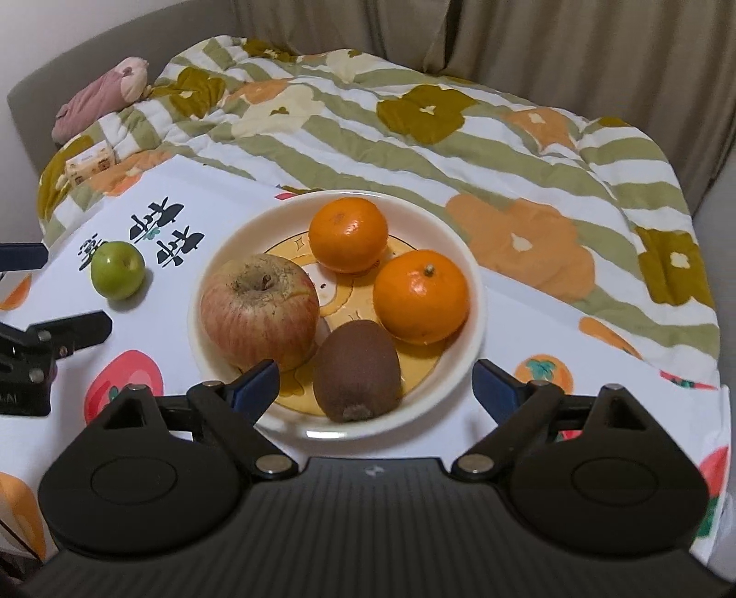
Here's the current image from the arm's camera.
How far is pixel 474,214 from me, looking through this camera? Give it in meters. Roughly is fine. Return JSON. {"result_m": 0.57}
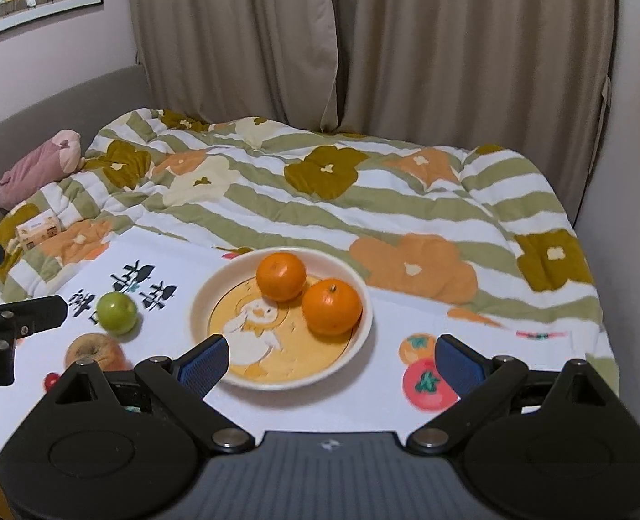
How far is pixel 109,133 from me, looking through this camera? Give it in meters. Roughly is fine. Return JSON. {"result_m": 1.18}
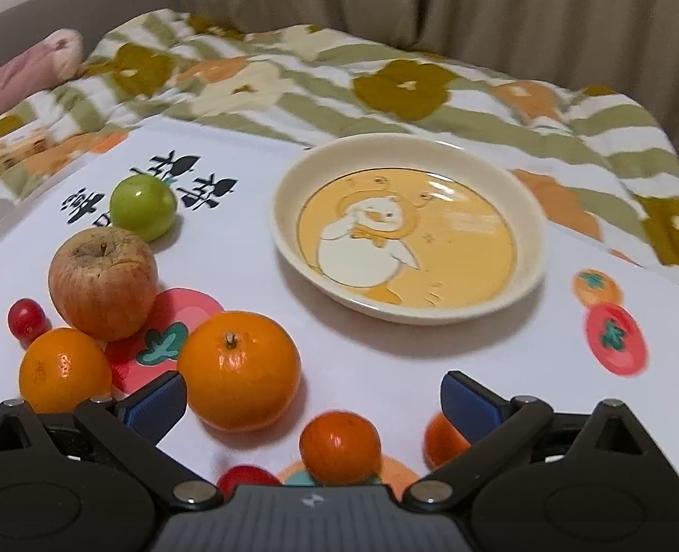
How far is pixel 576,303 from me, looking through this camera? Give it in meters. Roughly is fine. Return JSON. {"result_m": 0.26}
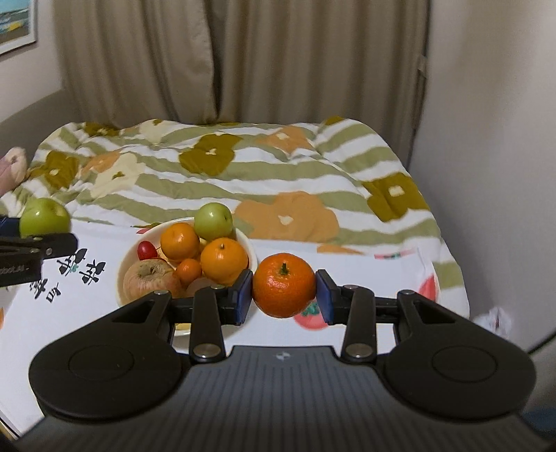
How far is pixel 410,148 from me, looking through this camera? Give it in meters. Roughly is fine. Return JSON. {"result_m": 1.26}
